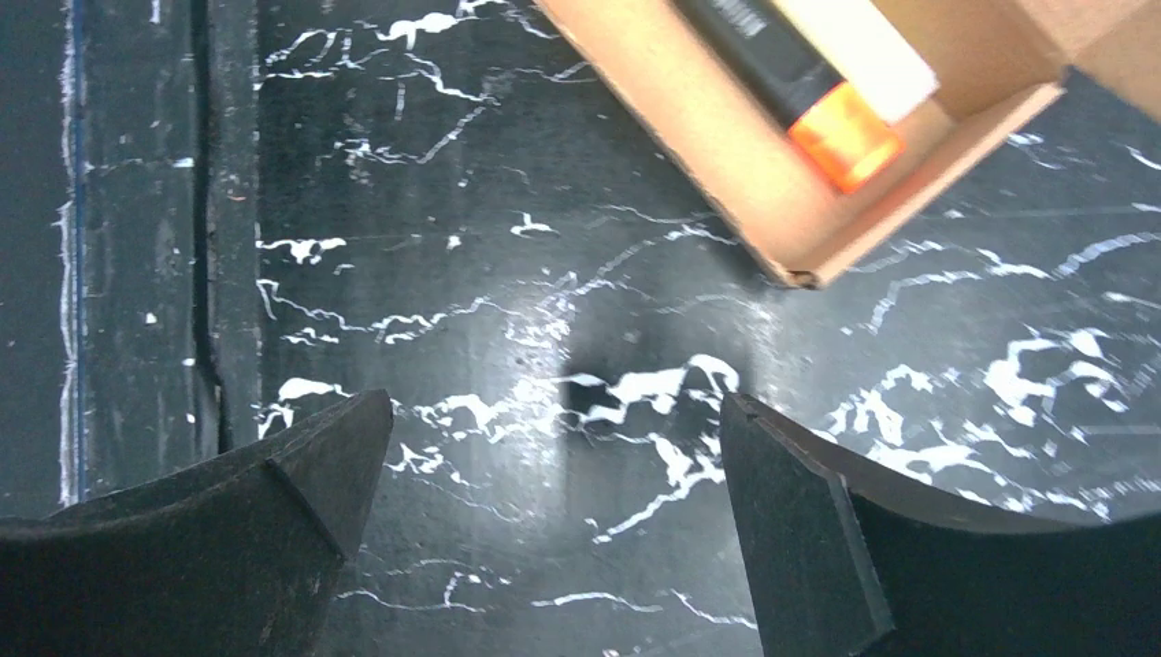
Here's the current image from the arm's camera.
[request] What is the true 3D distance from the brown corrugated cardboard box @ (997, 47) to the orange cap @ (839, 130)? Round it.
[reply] 0.05 m
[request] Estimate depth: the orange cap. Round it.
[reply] 0.21 m
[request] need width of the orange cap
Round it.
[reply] 0.03 m
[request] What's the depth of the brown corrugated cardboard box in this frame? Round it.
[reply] 0.19 m
